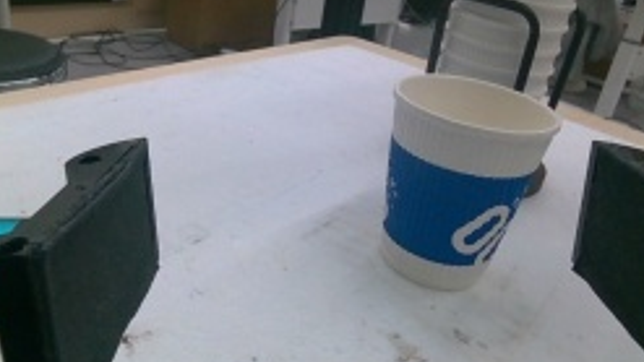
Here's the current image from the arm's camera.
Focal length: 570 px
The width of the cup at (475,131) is 6 cm.
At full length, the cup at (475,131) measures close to 11 cm.
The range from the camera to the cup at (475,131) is 24 cm.
